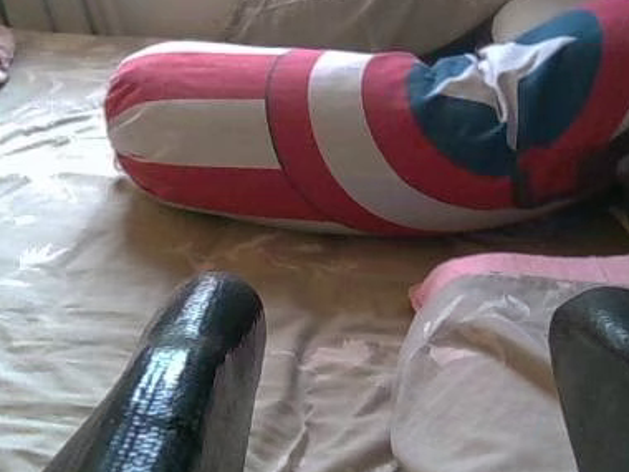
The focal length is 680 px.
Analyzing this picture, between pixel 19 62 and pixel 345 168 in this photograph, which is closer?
pixel 345 168

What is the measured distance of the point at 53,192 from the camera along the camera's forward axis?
0.931 metres

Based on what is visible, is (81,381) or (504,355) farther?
(81,381)

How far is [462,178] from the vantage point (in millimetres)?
708

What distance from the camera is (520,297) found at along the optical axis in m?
0.555

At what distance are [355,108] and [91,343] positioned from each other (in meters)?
0.360

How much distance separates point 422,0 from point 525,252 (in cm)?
65.4

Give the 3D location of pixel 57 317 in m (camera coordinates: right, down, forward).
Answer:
(-0.264, 0.085, 0.711)

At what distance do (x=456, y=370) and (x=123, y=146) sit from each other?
1.690 feet

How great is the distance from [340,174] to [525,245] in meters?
0.228

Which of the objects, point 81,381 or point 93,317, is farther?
point 93,317

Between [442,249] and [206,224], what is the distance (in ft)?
0.973

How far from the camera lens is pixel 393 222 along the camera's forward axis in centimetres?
76.2

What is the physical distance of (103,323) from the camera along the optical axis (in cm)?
69.9

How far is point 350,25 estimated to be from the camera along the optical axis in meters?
1.270

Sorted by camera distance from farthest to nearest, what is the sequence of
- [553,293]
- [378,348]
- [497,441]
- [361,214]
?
[361,214], [378,348], [553,293], [497,441]

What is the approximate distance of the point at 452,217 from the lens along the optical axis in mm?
743

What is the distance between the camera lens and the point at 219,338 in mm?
82

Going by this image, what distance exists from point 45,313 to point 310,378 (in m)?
0.294

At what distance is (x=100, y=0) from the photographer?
1.536 m

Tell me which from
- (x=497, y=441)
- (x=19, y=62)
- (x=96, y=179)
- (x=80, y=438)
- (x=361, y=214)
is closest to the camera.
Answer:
(x=80, y=438)

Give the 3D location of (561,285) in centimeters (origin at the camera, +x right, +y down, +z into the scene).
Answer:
(21.6, 4.3, 56.9)

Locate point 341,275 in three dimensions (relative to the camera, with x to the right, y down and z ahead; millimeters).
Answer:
(33, 46, 760)
